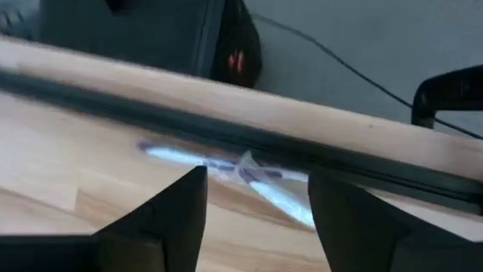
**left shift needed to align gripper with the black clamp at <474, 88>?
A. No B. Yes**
A

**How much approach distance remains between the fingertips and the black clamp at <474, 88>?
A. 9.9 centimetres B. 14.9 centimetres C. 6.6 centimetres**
A

